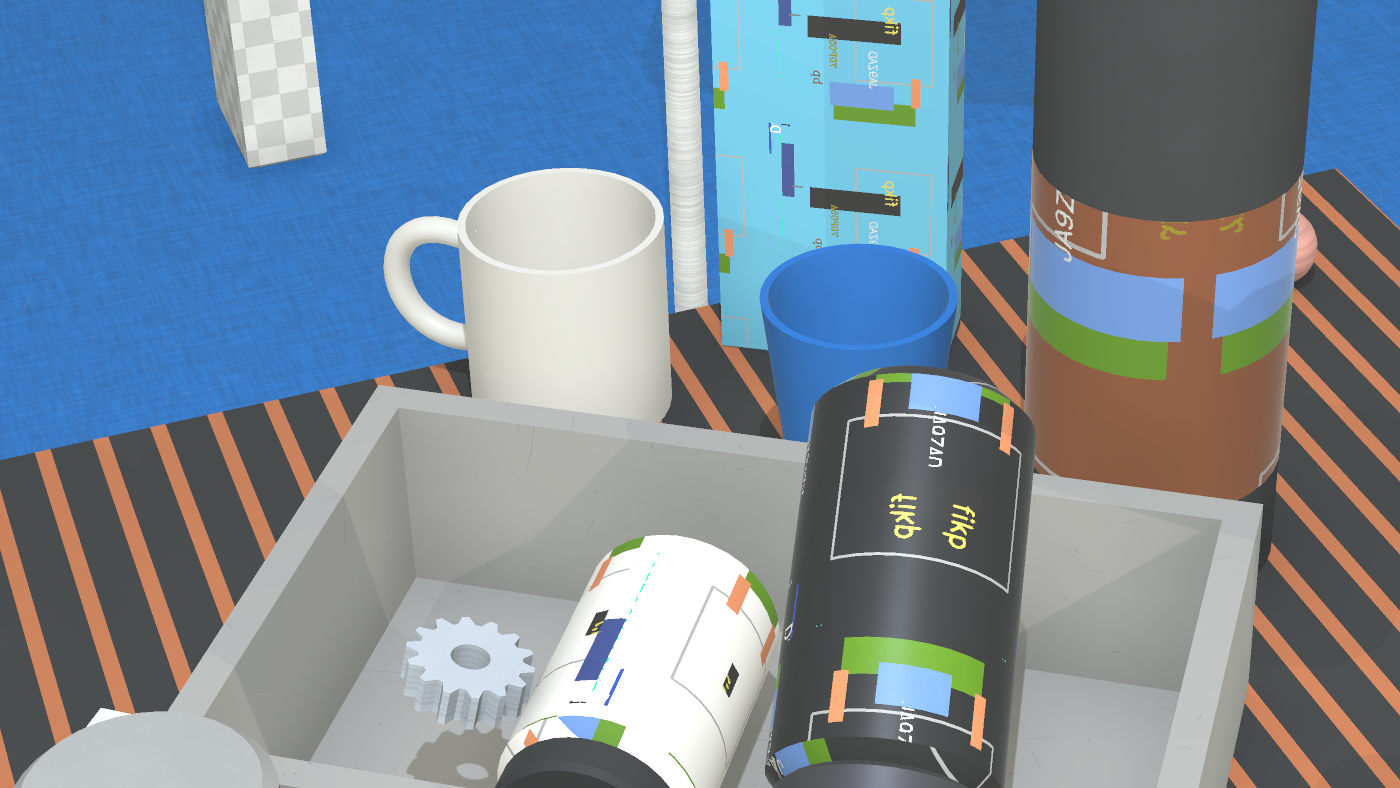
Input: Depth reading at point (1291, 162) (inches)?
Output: 39.6 inches
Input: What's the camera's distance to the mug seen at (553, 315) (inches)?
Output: 44.7 inches
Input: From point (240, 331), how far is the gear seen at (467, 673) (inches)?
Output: 69.7 inches
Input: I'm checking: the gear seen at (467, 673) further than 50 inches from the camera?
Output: no
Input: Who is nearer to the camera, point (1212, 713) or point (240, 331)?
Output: point (1212, 713)
